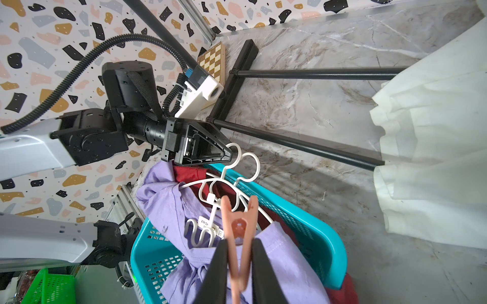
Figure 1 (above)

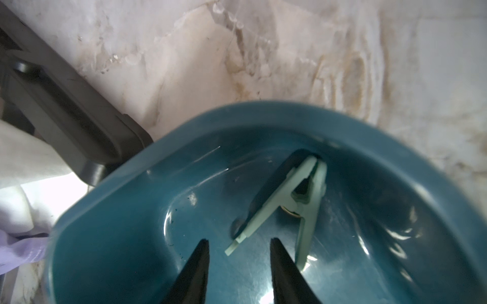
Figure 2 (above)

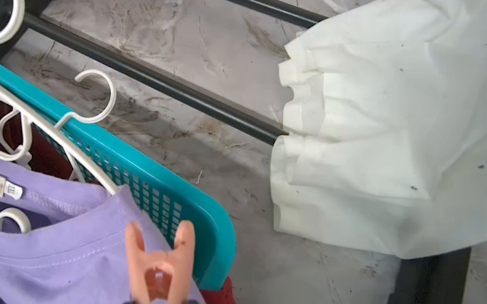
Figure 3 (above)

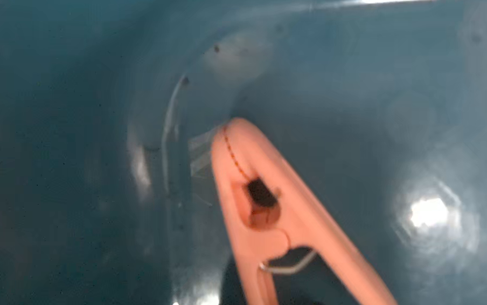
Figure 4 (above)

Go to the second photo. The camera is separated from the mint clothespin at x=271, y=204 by 9.6 cm.
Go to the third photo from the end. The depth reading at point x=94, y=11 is 14.1 cm.
